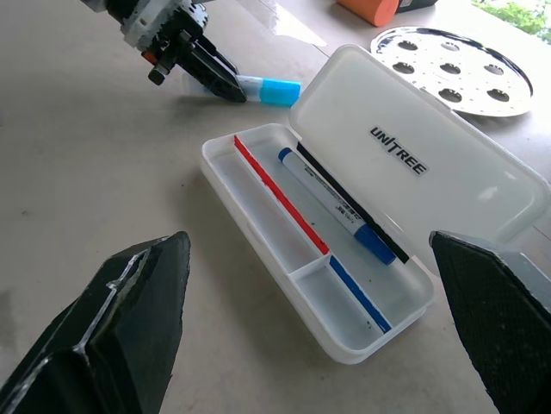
- viewer distance to the slim blue pen near <358, 292>: 22 centimeters
- farther one between the point at <479, 106> and the point at <264, 187>: The point at <479, 106>
- true distance the slim blue pen near <358, 292> to the point at <479, 106>: 30 centimeters
- farther object (the dark blue cap near <374, 245> | the point at <131, 91>): The point at <131, 91>
- the point at <407, 326> to the dark blue cap near <374, 245> straight line: 6 centimeters
- camera-to-point at <366, 139> distance: 26 centimeters
